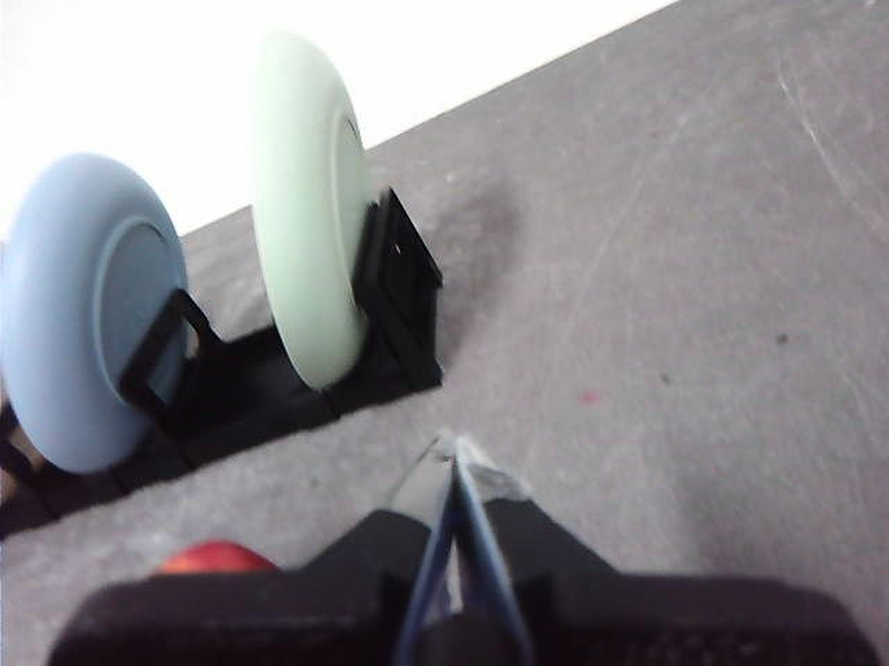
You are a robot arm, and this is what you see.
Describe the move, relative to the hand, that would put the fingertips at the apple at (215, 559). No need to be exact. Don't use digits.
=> left four inches, down four inches, forward three inches
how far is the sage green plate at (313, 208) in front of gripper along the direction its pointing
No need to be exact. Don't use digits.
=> seven inches
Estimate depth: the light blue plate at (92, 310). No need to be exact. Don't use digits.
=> fourteen inches
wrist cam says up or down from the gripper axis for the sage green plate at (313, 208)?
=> up
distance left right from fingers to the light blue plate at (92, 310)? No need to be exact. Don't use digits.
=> left eight inches
